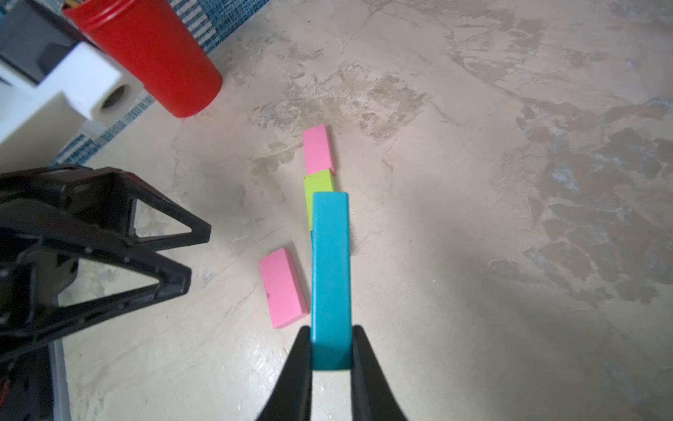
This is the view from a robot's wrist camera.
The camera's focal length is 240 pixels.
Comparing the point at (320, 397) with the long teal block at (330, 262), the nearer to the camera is the long teal block at (330, 262).
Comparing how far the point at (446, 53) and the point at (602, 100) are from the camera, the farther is the point at (446, 53).
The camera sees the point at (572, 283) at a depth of 16.7 centimeters.
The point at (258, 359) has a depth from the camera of 20.4 centimeters.
